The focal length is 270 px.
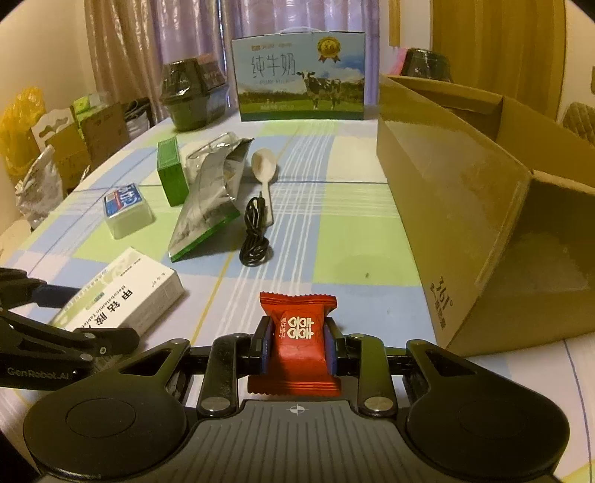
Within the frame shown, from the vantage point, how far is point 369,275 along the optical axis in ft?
0.73

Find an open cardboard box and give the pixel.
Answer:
(483, 208)

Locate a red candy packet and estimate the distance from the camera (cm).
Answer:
(298, 334), 12.7 cm

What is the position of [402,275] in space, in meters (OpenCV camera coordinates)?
(0.088, 0.015, 0.218)

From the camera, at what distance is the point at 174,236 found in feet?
0.82

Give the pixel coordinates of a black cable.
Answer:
(255, 230)

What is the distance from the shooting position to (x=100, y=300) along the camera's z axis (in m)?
0.17

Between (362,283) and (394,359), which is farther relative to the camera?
(362,283)

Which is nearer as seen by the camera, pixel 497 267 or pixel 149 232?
pixel 497 267

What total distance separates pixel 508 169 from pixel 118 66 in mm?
2109

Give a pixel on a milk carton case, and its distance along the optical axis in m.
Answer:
(301,74), 0.485 m

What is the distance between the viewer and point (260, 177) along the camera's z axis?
35.3 centimetres

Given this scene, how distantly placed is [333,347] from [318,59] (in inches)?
22.12

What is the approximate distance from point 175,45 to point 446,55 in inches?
56.47

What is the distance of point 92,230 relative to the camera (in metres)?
0.30

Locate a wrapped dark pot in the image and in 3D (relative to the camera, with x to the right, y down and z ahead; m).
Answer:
[193,93], at (-0.222, -0.356, 0.498)

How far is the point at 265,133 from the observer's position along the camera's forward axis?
0.50 m

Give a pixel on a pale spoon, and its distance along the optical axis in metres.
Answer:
(264,171), 0.361 metres

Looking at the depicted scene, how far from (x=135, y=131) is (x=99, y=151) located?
0.37 meters

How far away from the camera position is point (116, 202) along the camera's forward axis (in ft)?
0.94

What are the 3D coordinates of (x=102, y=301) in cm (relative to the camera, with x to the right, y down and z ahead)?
(-15.0, 3.4, 17.5)

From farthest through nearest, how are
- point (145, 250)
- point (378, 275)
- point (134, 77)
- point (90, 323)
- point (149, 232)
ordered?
point (134, 77) > point (149, 232) > point (145, 250) > point (378, 275) > point (90, 323)

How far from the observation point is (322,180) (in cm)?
34.8
